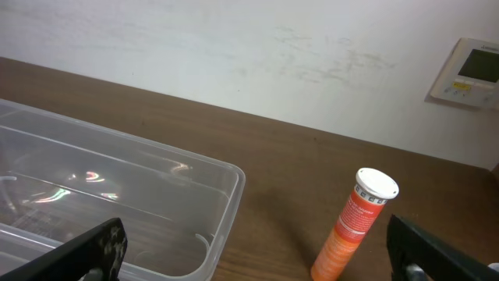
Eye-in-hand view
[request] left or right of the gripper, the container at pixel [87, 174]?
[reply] left
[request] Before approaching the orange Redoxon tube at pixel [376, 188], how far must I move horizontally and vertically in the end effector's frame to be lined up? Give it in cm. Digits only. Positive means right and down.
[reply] 10.4, 4.9
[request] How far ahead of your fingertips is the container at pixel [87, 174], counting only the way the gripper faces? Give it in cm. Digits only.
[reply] 18.2
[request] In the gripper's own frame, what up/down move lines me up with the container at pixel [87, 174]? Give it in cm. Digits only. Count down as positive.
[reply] 9.1
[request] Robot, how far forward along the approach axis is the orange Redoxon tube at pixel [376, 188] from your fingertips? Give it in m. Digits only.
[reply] 0.098
